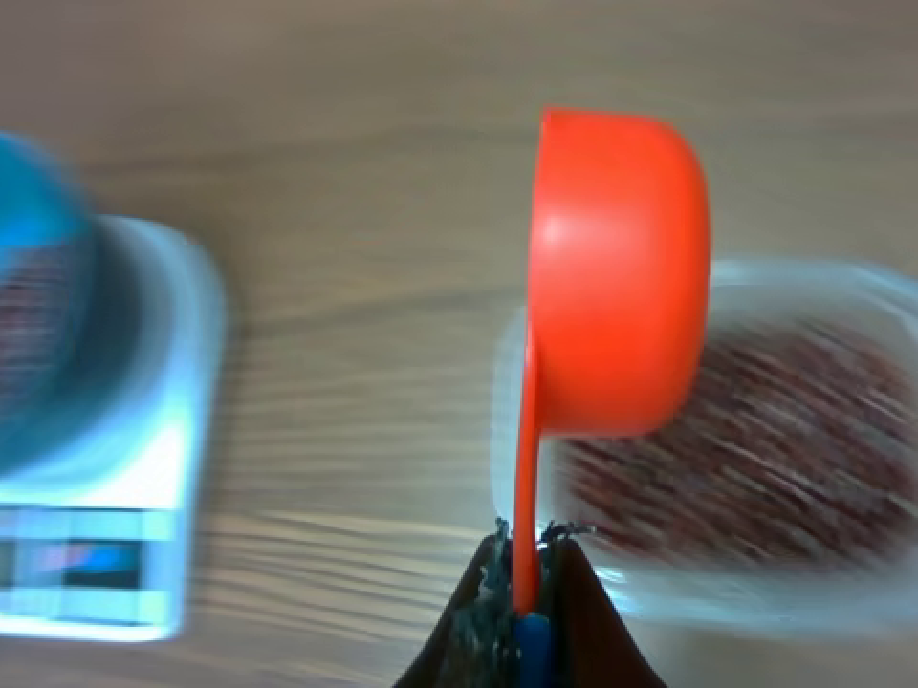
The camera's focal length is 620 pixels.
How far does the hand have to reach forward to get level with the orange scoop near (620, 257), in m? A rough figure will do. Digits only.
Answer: 0.02
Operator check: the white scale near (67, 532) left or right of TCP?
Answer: left
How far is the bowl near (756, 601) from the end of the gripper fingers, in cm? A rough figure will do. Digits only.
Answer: 20
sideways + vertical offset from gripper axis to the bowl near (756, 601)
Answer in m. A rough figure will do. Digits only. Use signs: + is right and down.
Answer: [0.09, 0.13]
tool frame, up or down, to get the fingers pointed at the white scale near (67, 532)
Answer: down
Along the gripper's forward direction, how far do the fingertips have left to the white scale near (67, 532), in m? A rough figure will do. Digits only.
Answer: 0.17
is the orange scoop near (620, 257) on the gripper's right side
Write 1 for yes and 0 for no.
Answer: 1
